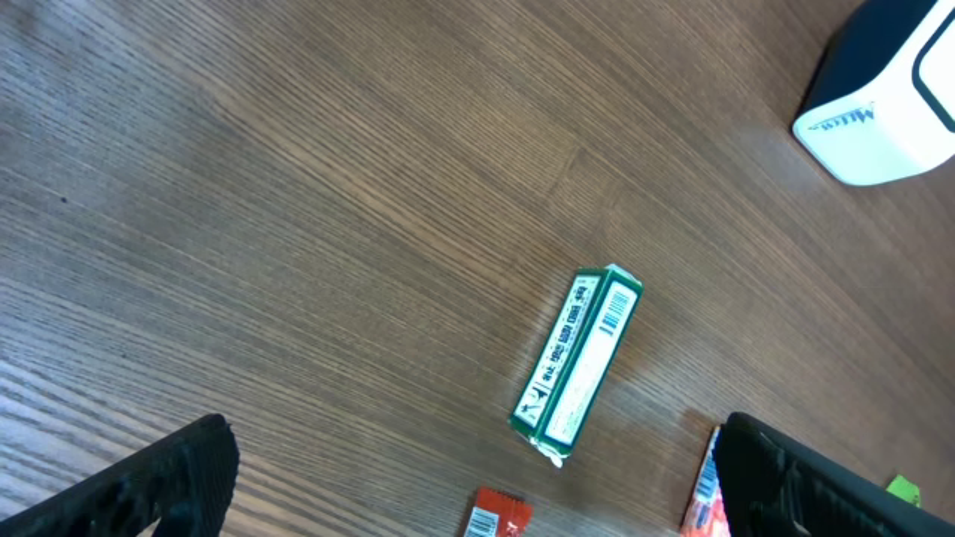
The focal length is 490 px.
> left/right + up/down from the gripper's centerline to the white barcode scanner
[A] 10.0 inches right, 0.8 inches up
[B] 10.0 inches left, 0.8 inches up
[A]
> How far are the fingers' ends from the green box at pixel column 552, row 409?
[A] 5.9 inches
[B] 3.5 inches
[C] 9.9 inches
[A]
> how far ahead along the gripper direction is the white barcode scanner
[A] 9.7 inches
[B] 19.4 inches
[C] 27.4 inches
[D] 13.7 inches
[A]
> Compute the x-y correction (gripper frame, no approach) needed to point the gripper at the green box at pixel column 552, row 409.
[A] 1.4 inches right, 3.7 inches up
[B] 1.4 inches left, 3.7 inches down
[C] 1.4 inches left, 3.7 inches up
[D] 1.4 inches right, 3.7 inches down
[D]
